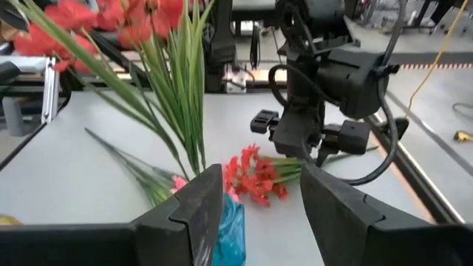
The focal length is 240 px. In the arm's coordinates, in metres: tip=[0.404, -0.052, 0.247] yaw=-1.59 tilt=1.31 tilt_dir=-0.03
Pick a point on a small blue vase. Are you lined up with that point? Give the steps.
Small blue vase: at (230, 229)
Where the gripper would land if it went straight down: below the image
Offset right in the image ≈ -0.014 m
Offset up in the image ≈ 0.056 m
Image right, in the arm's axes = (cos(yaw), sin(yaw)) = (cos(-1.59), sin(-1.59)) = (-0.019, -1.000)
Image up, in the arm's axes = (-sin(yaw), cos(yaw)) = (1.000, -0.019)
Move = offset right × image right + offset up × image up = -0.014 × (-0.019, -1.000) + 0.056 × (1.000, -0.019) = (0.056, 0.013) m
Goal = tip + move = (0.404, -0.052) + (0.056, 0.013) = (0.460, -0.039) m
Distance to move = √(0.056² + 0.013²) = 0.057 m
Lined up (within 0.02 m)? 0.057 ≥ 0.02, so no
